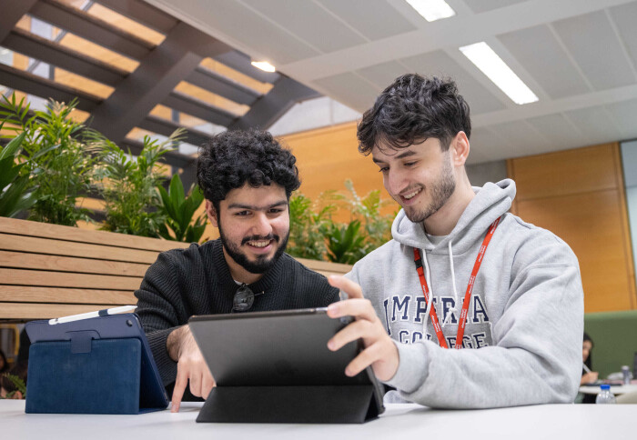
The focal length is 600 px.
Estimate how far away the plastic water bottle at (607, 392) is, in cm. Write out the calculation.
Edges: (595, 399), (615, 399)
True size parallel to the image plane ≈ 10.6 cm
Size in the image = 615 - 595 = 20 px
Distance = focal length · true size / size in the image = 600 · 10.6 / 20 = 318.0 cm
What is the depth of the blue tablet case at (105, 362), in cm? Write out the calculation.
Edges: (25, 395), (167, 395)
True size parallel to the image plane ≈ 26.0 cm
Size in the image = 167 - 25 = 142 px
Distance = focal length · true size / size in the image = 600 · 26.0 / 142 = 109.9 cm
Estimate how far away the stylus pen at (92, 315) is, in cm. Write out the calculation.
Edges: (48, 321), (136, 307)
True size parallel to the image plane ≈ 16.3 cm
Size in the image = √((136 - 48)² + (321 - 307)²) = 89 px
Distance = focal length · true size / size in the image = 600 · 16.3 / 89 = 109.9 cm
